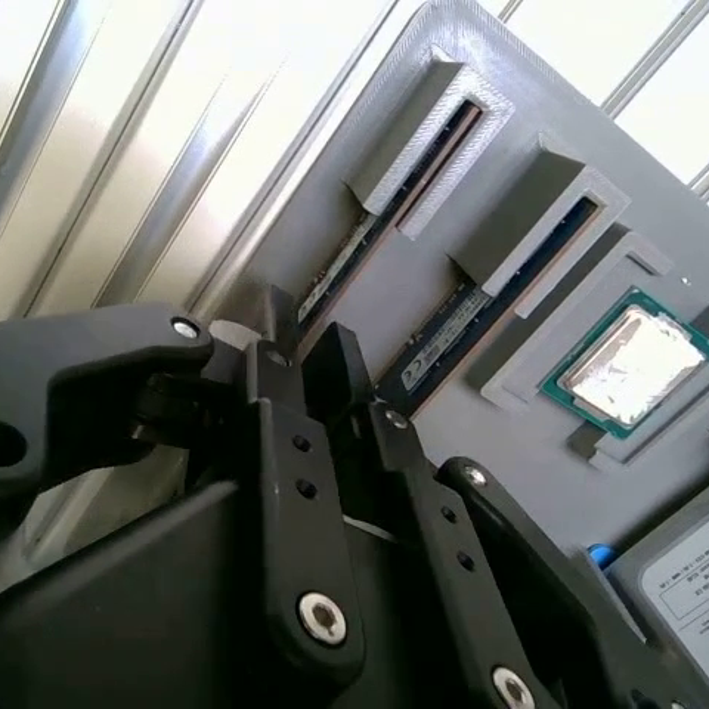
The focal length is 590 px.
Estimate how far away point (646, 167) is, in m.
0.150
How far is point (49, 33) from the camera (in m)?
0.137
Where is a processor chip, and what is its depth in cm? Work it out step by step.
Location: (638, 353)
Endpoints: (583, 417), (676, 318)
Apparent size = √((676 - 583)² + (417 - 318)²) = 136 px
Actual size ≈ 3.7 cm
Depth = focal length · actual size / apparent size = 590 · 3.7 / 136 = 16.1 cm
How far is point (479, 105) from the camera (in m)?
0.120
